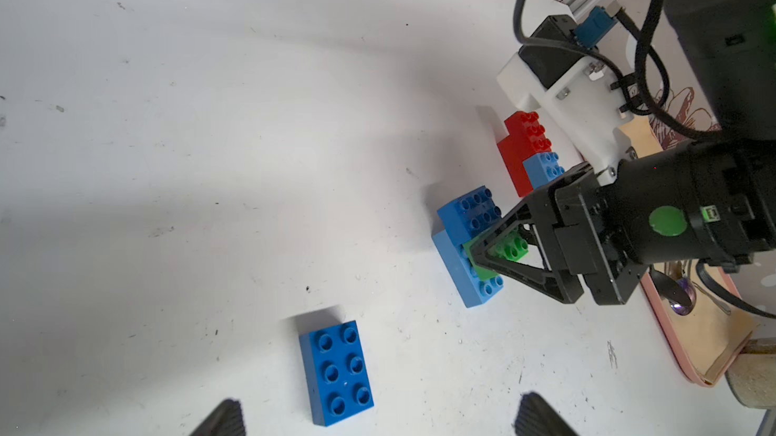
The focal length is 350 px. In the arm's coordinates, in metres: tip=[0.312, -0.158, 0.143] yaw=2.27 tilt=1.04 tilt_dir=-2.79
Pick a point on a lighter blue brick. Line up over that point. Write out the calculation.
Lighter blue brick: pixel (467, 278)
Where the gripper would land: (258, 409)
Gap right in the picture ~ 0.147 m
Gap up in the picture ~ 0.086 m
Picture right, in the arm's axes = (cos(yaw), sin(yaw)) = (cos(2.27), sin(2.27)) = (-0.644, 0.765)
Picture up, in the arm's axes = (-sin(yaw), cos(yaw)) = (-0.765, -0.644)
Move = gap right * picture right + gap up * picture up = 0.147 * (-0.644, 0.765) + 0.086 * (-0.765, -0.644) = (-0.160, 0.057) m
New position = tip + move = (0.312, -0.158) + (-0.160, 0.057) = (0.152, -0.101) m
Distance to move = sqrt((-0.160)**2 + 0.057**2) = 0.170 m
Lined up before the move (within 0.02 m)? 0.170 >= 0.02, so no
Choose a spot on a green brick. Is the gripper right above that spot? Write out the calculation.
Green brick: pixel (510, 249)
Where the gripper would land: (258, 409)
Gap right in the picture ~ 0.158 m
Gap up in the picture ~ 0.098 m
Picture right, in the arm's axes = (cos(yaw), sin(yaw)) = (cos(2.27), sin(2.27)) = (-0.644, 0.765)
Picture up, in the arm's axes = (-sin(yaw), cos(yaw)) = (-0.765, -0.644)
Move = gap right * picture right + gap up * picture up = 0.158 * (-0.644, 0.765) + 0.098 * (-0.765, -0.644) = (-0.177, 0.058) m
New position = tip + move = (0.312, -0.158) + (-0.177, 0.058) = (0.135, -0.100) m
Distance to move = sqrt((-0.177)**2 + 0.058**2) = 0.186 m
Lined up (within 0.02 m)? 0.186 >= 0.02, so no
